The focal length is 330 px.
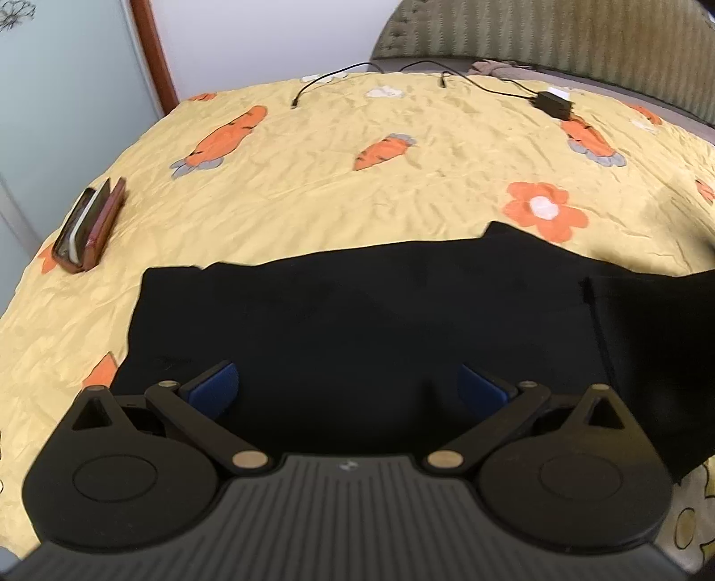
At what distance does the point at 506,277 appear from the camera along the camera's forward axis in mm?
227

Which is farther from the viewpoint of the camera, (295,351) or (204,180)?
(204,180)

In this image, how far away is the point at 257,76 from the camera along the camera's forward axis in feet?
3.20

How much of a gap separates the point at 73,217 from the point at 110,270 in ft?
0.44

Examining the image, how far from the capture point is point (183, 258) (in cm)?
29.0

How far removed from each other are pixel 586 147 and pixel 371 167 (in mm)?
340

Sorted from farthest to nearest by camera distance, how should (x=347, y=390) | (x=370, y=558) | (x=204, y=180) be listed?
(x=204, y=180), (x=347, y=390), (x=370, y=558)

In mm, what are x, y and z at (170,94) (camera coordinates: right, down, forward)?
(-660, -700, 965)

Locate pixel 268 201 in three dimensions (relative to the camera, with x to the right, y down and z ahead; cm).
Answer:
(-8.3, -8.5, 33.5)

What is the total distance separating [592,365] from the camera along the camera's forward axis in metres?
0.18

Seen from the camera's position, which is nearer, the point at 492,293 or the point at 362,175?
the point at 492,293

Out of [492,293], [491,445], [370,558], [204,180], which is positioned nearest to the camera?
[370,558]

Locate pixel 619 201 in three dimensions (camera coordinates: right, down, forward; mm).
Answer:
(323, -97, 291)

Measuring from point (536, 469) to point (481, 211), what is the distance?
11.01 inches

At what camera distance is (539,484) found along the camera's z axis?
47mm

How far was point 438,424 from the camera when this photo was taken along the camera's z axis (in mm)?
164

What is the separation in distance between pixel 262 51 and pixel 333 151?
0.85 m

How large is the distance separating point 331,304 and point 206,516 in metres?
0.18

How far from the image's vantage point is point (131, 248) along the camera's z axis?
30.8 cm

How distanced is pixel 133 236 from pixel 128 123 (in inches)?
33.71

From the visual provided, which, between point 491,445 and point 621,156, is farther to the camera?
point 621,156

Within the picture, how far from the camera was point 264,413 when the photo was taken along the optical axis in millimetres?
174

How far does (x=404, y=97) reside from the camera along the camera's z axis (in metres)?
0.51
